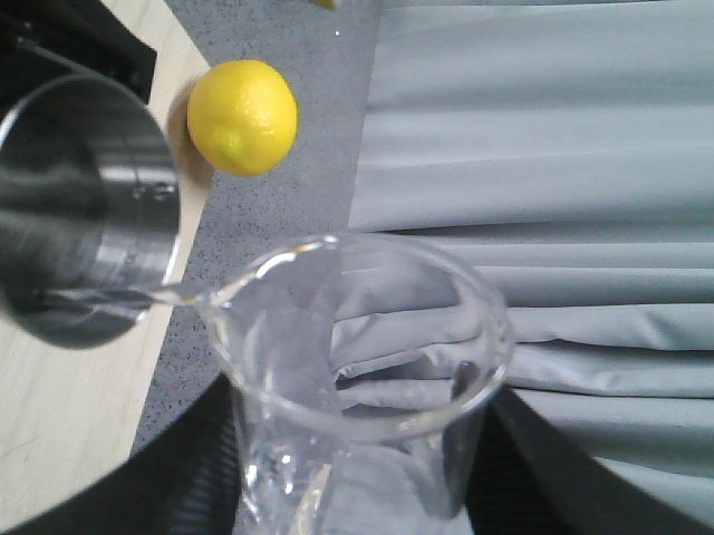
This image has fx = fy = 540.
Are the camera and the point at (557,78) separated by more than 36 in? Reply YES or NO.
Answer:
NO
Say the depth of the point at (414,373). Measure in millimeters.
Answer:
112 mm
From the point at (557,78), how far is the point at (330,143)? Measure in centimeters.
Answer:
31.5 cm
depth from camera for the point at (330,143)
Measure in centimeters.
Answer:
63.4 cm
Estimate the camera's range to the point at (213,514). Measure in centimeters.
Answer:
8.7 cm
